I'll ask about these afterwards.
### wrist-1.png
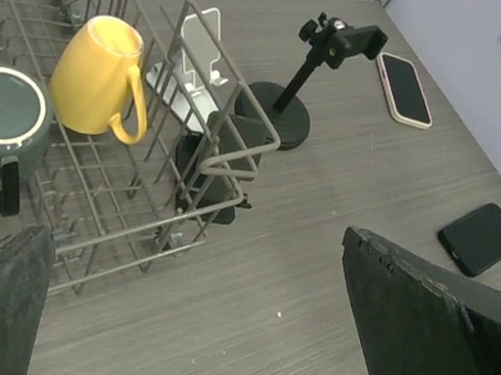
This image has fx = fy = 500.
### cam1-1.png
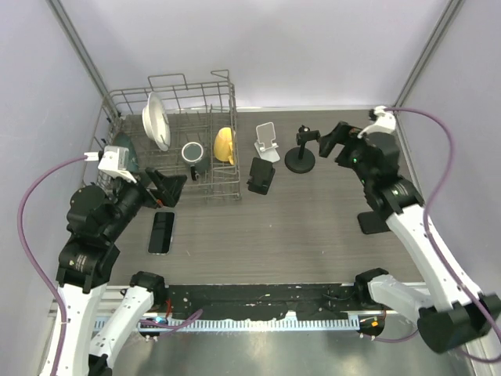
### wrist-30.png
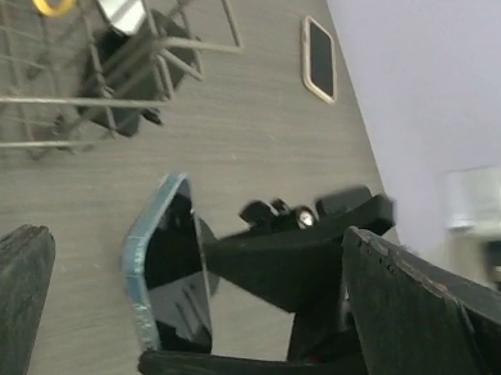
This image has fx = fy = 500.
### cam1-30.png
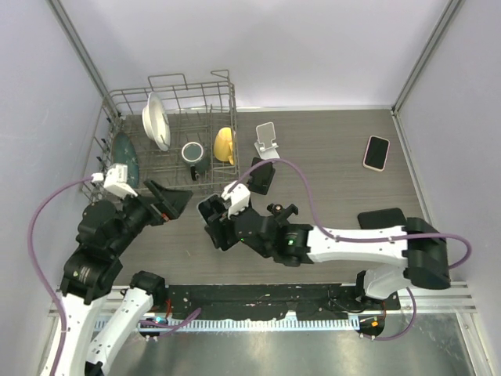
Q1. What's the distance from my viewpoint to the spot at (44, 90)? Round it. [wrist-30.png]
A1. Around 19 inches.

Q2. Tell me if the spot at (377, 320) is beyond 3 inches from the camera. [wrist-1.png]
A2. yes

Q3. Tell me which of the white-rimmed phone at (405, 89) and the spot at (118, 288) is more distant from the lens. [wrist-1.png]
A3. The more distant is the white-rimmed phone at (405, 89).

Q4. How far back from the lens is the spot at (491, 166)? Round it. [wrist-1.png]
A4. It's about 34 inches away.

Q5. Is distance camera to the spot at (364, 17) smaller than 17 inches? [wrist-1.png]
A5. no

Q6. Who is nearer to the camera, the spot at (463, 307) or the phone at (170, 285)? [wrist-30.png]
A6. The closer one is the spot at (463, 307).

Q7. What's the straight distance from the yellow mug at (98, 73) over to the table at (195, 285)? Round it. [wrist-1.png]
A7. It's about 9 inches.

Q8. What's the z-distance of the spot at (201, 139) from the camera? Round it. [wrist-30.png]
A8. Close to 24 inches.

